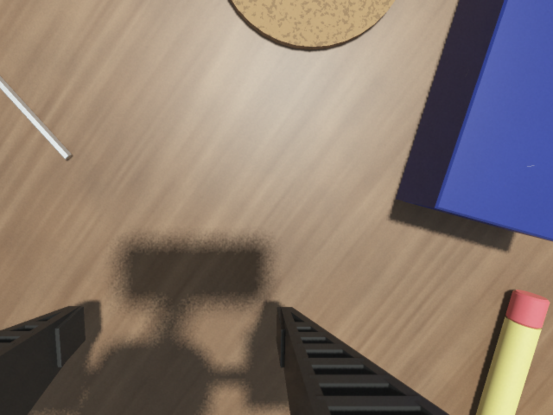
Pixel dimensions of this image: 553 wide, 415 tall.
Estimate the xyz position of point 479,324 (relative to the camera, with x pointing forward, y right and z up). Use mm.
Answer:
(190, 104, -60)

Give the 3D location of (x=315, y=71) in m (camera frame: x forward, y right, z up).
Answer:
(0.166, 0.018, 0.063)

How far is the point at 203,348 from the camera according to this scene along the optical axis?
0.583ft

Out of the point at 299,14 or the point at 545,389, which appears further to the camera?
the point at 545,389

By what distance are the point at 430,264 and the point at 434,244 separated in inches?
0.42

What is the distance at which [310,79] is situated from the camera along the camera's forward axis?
166 mm

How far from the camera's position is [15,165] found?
158 mm

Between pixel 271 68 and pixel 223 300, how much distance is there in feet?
0.37

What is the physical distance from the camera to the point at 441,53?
17.1 cm

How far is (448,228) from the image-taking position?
182mm

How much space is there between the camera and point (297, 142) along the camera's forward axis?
16.9 centimetres

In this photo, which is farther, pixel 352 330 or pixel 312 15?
pixel 352 330

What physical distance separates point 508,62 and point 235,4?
0.11m

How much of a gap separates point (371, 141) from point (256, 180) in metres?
0.06

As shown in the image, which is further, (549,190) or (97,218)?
(97,218)

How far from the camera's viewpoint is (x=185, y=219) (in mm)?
169

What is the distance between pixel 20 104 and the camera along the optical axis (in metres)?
0.15
